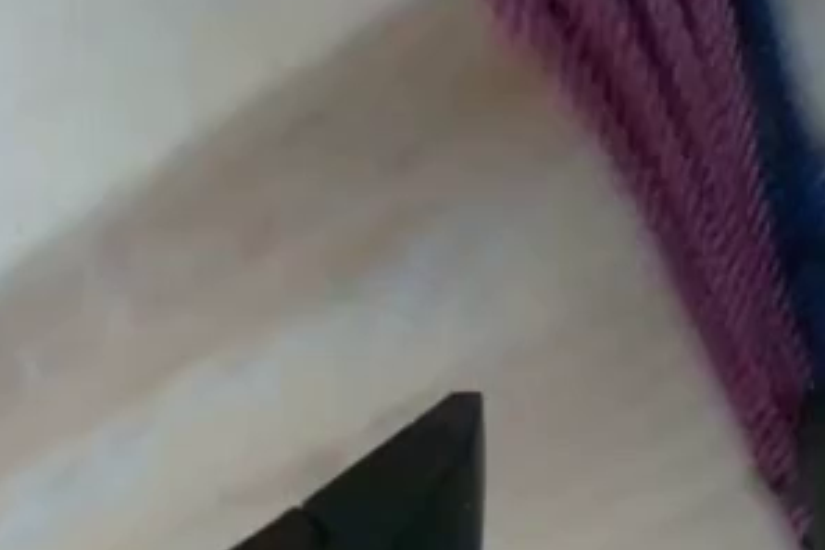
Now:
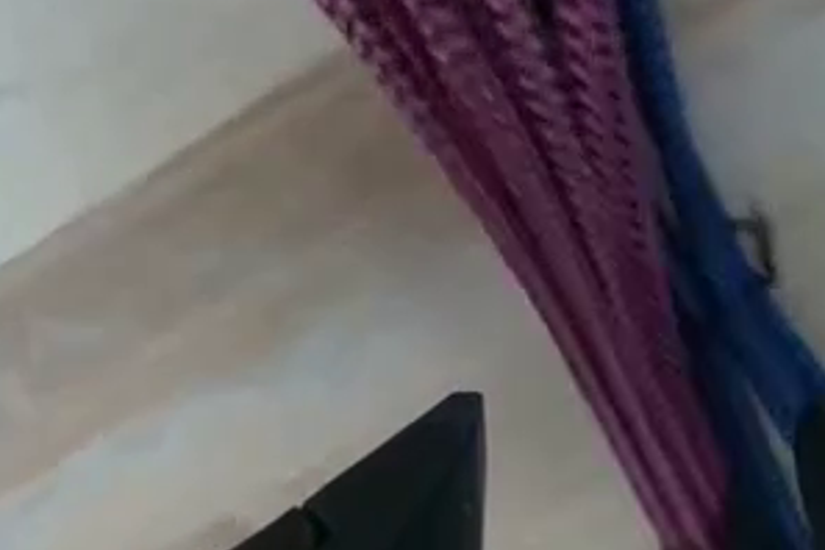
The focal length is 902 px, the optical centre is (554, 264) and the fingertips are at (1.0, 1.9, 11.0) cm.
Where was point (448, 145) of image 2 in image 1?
[572, 64]
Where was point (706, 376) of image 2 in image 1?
[805, 305]
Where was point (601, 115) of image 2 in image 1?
[719, 36]
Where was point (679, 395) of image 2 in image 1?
[772, 330]
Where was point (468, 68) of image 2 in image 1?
out of view
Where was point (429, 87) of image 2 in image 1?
[556, 7]
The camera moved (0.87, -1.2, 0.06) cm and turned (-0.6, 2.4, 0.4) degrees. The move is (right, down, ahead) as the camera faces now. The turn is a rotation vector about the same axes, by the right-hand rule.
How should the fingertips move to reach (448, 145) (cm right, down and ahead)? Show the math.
Match in image 1: (572, 64)
Lens distortion: small
Corrected for the turn = (572, 64) rotated by (0.6, -2.4, -0.4) degrees = (533, 54)
Disparity in y = 54 − 145 = -91 px
Pixels from centre = 54 − 264 = -210 px
Depth = (focal length × move down − pixels from centre × move ahead) / disparity = (902 × (-1.2) − (-210) × 0.06) / (-91) = (-1082.4 − (-12.6)) / (-91) = -1069.8 / (-91) = 11.8 cm
Right of the camera = (x − centre x) × depth / focal length = (448 − 554) × 11.8 / 902 = -1.4 cm
Down from the camera = (y − centre y) × depth / focal length = (145 − 264) × 11.8 / 902 = -1.6 cm
Offset = (right, down, depth) − fingertips = (-1.4, -1.6, 11.8) − (1.0, 1.9, 11.0) = (-2.4, -3.5, 0.8) cm
If I closed now, would that point be between the fingertips? no
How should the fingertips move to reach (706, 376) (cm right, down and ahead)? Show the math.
Match in image 1: (805, 305)
Lens distortion: small
Corrected for the turn = (805, 305) rotated by (0.6, -2.4, -0.4) degrees = (765, 294)
Disparity in y = 294 − 376 = -82 px
Pixels from centre = 294 − 264 = 30 px
Depth = (focal length × move down − pixels from centre × move ahead) / disparity = (902 × (-1.2) − 30 × 0.06) / (-82) = (-1082.4 − 1.8) / (-82) = -1084.2 / (-82) = 13.2 cm
Right of the camera = (x − centre x) × depth / focal length = (706 − 554) × 13.2 / 902 = 2.2 cm
Down from the camera = (y − centre y) × depth / focal length = (376 − 264) × 13.2 / 902 = 1.6 cm
Offset = (right, down, depth) − fingertips = (2.2, 1.6, 13.2) − (1.0, 1.9, 11.0) = (1.2, -0.3, 2.2) cm
If I closed now, would that point be between the fingertips? no
